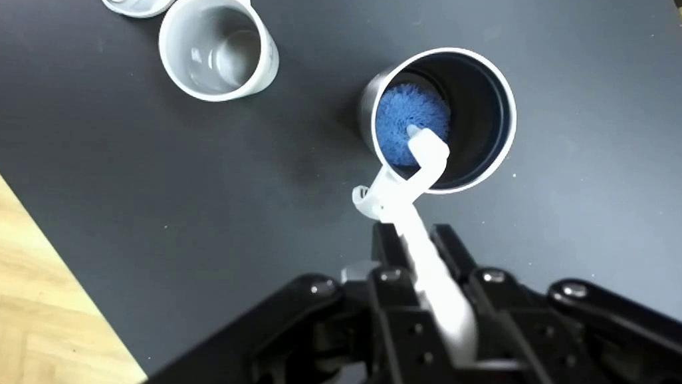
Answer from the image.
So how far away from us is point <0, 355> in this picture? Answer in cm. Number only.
139

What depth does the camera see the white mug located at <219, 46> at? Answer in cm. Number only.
49

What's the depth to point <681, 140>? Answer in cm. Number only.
51

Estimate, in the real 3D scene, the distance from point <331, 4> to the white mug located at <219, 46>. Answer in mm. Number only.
121

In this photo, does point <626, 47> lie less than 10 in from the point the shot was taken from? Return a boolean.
False

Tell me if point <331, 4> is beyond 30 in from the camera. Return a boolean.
False

